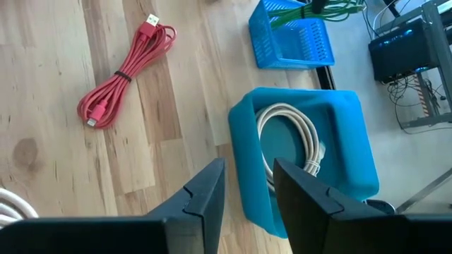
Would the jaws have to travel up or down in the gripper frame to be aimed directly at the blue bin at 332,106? down
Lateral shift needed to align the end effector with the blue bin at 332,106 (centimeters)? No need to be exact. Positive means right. 18
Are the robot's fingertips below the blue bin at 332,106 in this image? yes
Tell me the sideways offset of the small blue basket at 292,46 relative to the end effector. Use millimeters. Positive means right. 107
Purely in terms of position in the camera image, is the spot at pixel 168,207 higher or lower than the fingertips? lower
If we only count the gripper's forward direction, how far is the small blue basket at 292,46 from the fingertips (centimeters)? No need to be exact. 37
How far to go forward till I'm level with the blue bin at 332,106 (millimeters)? 331
